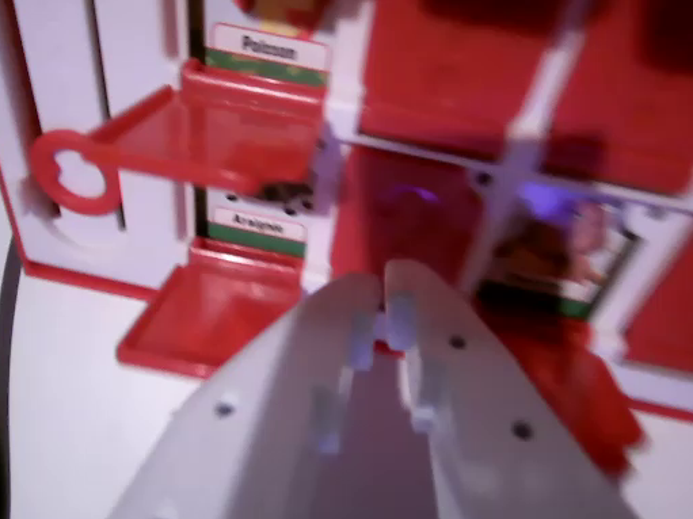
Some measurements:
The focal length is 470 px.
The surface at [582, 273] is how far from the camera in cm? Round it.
Approx. 10cm
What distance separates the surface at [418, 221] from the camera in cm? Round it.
Approx. 9cm
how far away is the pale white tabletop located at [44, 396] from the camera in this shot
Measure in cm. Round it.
Approx. 12cm
